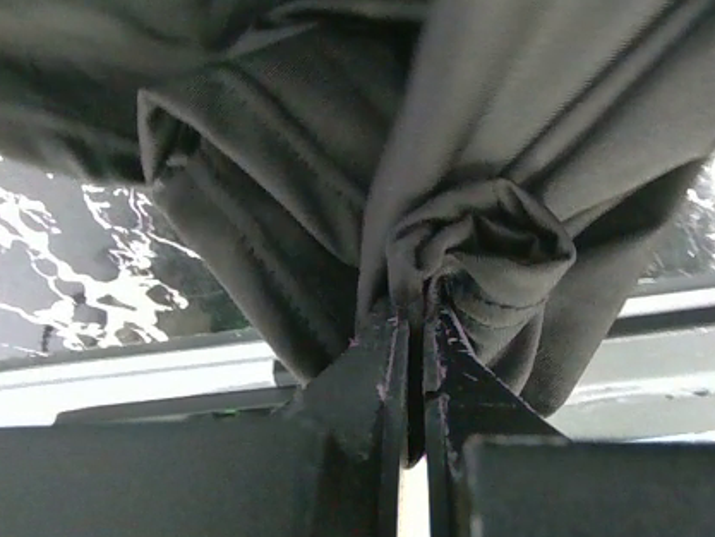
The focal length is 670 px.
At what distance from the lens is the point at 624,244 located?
0.197 meters

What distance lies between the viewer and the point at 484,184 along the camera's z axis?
0.553ft

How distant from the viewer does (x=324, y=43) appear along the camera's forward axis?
168mm

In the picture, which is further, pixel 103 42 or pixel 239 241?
pixel 239 241

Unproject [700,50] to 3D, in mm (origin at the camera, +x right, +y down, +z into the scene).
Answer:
(85, -54, 153)

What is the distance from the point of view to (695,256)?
0.849 ft

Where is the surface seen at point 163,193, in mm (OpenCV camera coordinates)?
(-57, -23, 205)

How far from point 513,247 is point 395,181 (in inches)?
1.39

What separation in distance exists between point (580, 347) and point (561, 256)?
7.2 cm

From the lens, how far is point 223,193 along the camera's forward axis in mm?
199

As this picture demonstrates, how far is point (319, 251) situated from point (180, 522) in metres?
0.171

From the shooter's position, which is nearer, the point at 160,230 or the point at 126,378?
the point at 160,230

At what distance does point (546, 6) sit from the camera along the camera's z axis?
0.486 feet

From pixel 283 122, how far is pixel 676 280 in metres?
0.187

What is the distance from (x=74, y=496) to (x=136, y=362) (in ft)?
1.038

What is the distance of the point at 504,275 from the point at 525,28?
5.9 centimetres

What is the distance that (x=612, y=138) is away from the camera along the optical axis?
170mm

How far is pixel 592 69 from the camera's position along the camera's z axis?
0.158 m

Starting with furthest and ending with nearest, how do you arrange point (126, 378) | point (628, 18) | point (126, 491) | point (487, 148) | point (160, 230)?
point (126, 378) → point (160, 230) → point (487, 148) → point (628, 18) → point (126, 491)

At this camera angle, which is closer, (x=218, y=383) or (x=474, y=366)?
(x=474, y=366)

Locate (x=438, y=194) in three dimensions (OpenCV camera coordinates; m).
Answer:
(0.021, -0.019, 0.171)

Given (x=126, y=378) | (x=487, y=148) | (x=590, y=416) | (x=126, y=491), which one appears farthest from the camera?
(x=126, y=378)

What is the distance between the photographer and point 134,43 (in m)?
0.174
